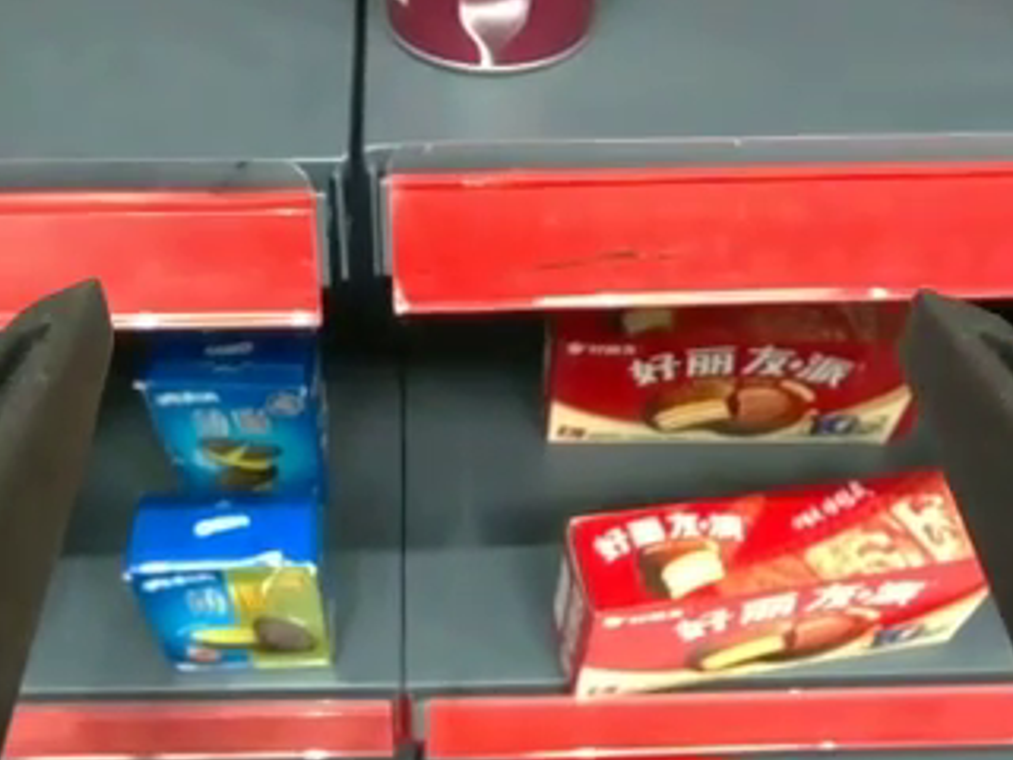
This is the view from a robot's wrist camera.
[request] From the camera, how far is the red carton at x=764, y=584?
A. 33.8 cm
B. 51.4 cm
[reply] B.
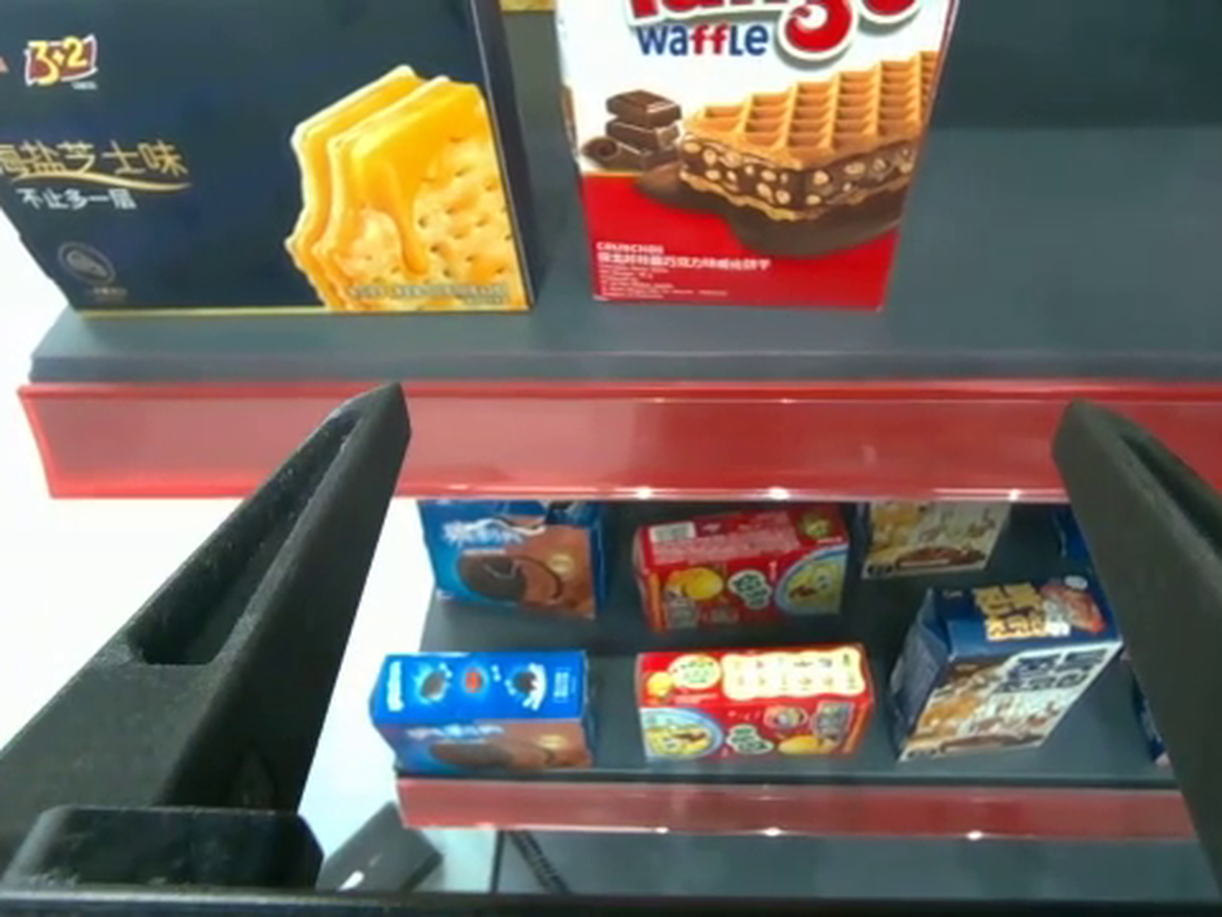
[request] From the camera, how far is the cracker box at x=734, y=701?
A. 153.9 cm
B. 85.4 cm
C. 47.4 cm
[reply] C.
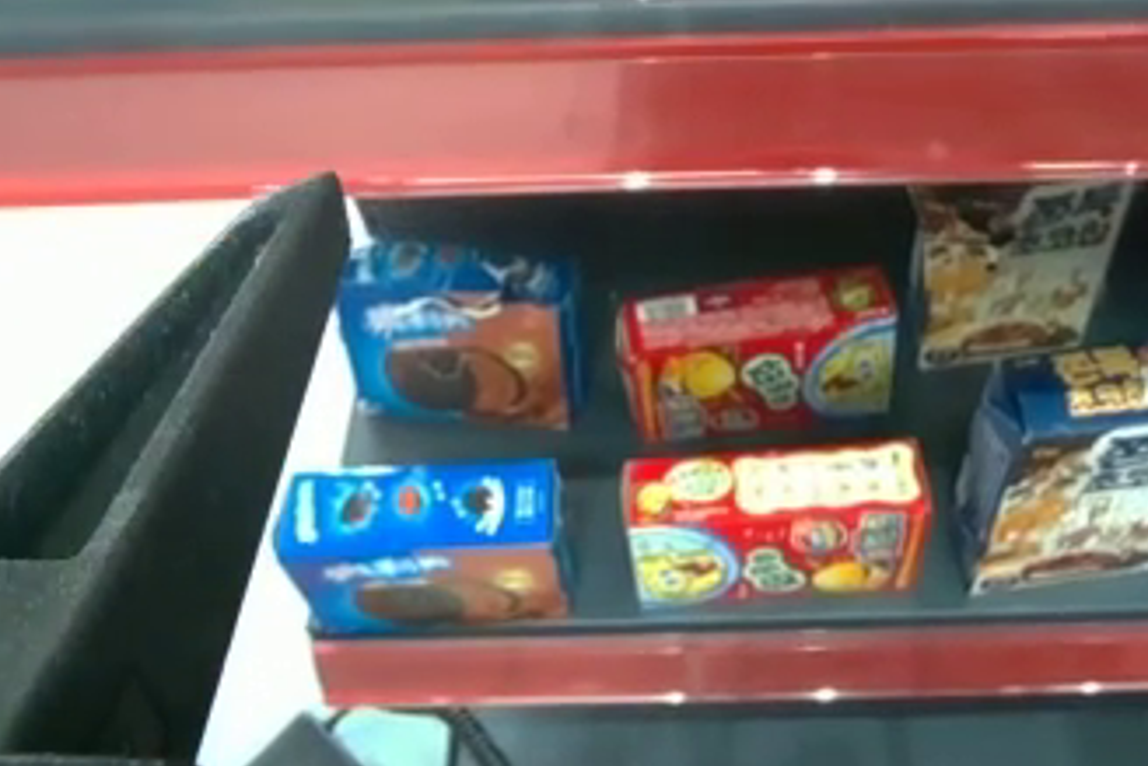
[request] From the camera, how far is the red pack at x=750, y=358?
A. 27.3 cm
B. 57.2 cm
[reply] B.
